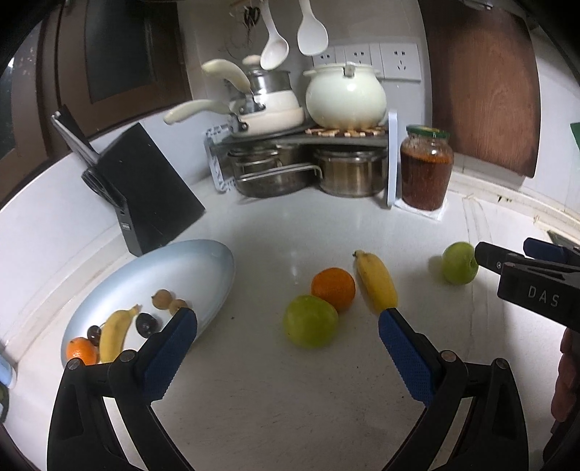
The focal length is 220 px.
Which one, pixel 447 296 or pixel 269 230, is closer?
pixel 447 296

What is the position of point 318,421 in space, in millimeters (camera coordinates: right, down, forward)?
(24, 137, 134)

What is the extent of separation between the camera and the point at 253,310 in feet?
0.777

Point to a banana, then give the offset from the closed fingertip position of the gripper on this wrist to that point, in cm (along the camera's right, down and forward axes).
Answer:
(375, 281), offset (9.1, 0.1, 8.4)

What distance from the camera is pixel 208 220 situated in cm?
43.0

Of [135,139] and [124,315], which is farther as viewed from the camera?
[135,139]

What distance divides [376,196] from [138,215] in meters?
0.441

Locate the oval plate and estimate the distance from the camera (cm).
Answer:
(203, 261), 30.7 cm

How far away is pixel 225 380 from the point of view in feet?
0.565

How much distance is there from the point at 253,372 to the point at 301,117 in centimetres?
44.7

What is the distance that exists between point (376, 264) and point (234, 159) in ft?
1.178

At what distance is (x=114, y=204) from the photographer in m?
0.293

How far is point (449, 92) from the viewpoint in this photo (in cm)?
26.8

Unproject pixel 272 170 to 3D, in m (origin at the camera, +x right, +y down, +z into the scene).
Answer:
(-0.028, -0.144, 0.408)

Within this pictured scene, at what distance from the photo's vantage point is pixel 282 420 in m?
0.138

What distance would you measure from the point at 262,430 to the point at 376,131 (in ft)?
1.398

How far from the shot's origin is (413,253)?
268 mm

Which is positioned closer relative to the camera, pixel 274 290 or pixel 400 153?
pixel 274 290

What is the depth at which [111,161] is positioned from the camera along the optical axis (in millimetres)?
240
